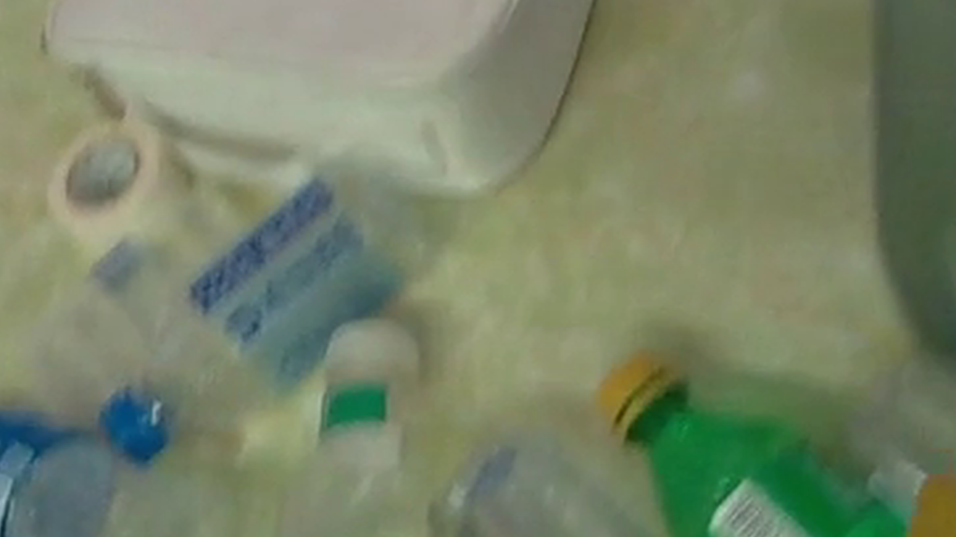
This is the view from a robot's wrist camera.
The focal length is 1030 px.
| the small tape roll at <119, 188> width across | 7.1 cm |
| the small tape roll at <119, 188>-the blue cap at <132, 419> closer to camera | The blue cap |
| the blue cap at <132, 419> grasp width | 3.2 cm |
